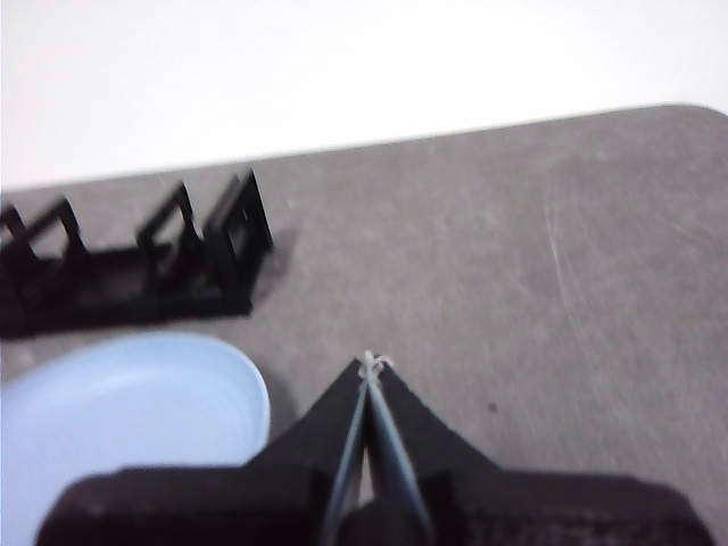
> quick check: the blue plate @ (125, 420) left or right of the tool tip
Left.
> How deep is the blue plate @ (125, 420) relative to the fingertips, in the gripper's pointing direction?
About 15.6 centimeters.
